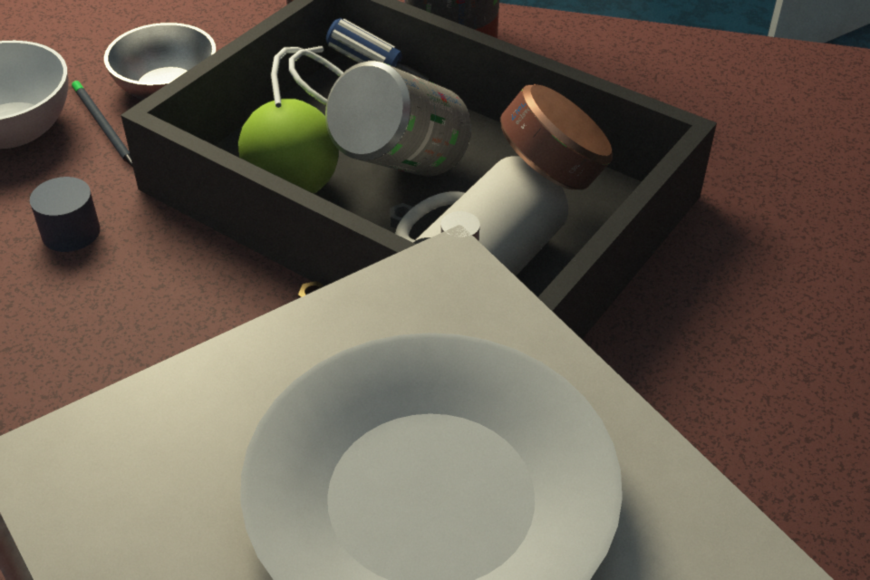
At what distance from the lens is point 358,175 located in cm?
93.9

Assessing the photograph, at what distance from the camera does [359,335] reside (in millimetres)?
521

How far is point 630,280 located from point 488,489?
0.429 metres

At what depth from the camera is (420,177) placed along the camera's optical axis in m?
0.938

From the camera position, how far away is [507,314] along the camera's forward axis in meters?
0.530

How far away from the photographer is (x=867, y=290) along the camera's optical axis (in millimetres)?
852

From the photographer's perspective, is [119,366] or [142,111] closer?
[119,366]

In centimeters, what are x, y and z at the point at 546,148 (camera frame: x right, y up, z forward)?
(7.9, 10.1, 81.1)

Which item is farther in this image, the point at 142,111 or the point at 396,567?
the point at 142,111

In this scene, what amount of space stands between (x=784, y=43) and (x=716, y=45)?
6.6 centimetres

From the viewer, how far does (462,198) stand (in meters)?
0.827

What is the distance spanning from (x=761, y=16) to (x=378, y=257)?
1769mm

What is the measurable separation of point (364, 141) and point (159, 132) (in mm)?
158

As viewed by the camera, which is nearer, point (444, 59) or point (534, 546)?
point (534, 546)

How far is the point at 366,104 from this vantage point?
2.760 feet

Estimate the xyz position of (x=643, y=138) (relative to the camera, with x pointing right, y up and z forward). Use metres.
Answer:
(0.167, 0.121, 0.907)

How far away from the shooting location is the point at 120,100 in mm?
1017

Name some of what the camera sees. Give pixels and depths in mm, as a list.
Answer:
- can (397,120): 828 mm
